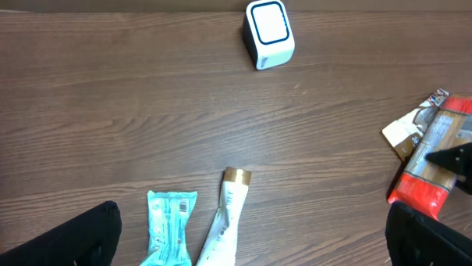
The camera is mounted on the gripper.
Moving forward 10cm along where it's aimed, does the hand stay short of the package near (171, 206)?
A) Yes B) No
A
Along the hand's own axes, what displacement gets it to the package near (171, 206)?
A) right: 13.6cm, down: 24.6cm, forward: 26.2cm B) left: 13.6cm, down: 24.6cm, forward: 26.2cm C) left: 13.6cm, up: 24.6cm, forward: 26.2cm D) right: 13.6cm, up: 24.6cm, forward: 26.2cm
B
